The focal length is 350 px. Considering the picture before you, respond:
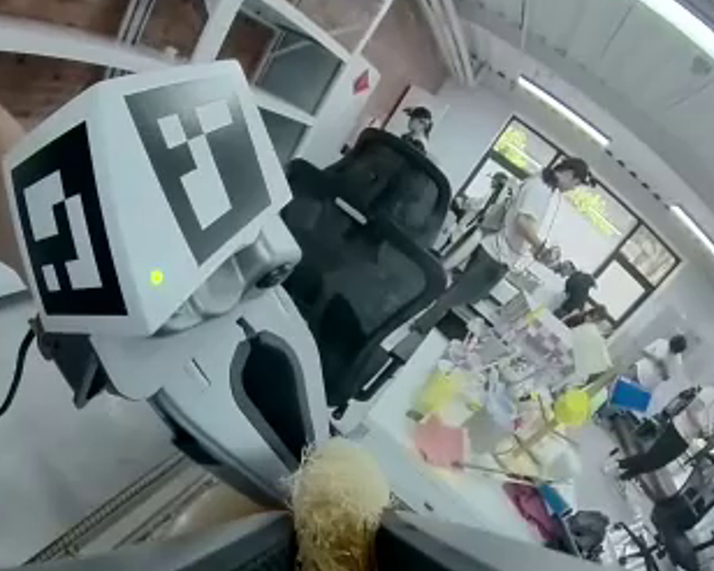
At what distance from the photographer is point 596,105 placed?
2899 millimetres

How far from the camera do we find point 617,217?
434.8 centimetres

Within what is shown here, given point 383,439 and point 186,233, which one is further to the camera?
point 383,439

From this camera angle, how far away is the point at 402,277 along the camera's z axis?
0.811 meters

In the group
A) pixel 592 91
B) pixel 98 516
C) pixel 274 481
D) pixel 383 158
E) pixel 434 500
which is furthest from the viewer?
pixel 592 91

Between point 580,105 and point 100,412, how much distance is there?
4514 millimetres

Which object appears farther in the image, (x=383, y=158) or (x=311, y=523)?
(x=383, y=158)

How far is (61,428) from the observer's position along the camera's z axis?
0.858 m

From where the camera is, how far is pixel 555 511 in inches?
21.35

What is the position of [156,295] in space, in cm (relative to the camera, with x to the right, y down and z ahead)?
(-5.1, 0.2, 8.2)

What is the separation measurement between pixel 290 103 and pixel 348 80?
378 millimetres

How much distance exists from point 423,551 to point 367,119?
424.1 centimetres

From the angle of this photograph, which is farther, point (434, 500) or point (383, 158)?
point (383, 158)

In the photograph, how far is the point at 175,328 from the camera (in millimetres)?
108

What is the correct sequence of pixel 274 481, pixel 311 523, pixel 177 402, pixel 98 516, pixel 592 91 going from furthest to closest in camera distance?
pixel 592 91 > pixel 98 516 > pixel 274 481 > pixel 177 402 > pixel 311 523

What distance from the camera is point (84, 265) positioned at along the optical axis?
0.265 feet

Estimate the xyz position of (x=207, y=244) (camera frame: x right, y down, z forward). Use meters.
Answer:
(-0.044, -0.013, 0.100)

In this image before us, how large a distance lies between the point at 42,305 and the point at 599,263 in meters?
5.713

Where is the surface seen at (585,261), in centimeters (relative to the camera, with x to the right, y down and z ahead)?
(327.2, -41.8, 460.7)

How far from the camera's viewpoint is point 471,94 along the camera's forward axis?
4637 mm

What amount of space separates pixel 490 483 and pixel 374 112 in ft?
13.126

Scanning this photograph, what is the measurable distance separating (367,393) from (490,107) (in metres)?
4.797

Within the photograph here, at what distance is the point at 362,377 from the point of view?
110.3 centimetres
